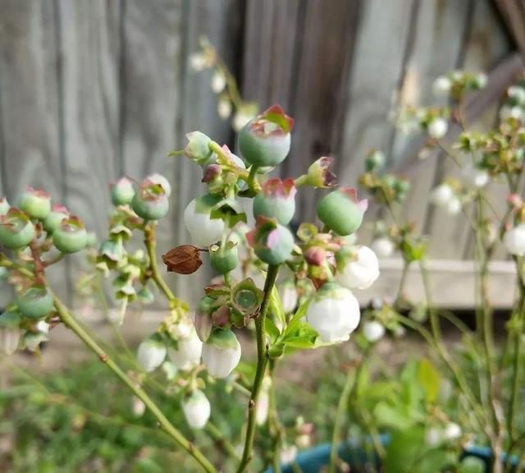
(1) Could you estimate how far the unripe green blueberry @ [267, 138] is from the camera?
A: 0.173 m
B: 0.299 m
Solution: A: 0.173 m
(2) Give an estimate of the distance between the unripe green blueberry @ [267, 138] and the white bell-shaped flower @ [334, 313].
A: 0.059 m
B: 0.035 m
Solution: B: 0.035 m
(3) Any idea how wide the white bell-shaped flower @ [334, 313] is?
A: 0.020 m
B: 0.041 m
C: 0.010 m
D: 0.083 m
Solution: C: 0.010 m
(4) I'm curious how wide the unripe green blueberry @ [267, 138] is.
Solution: 0.009 m
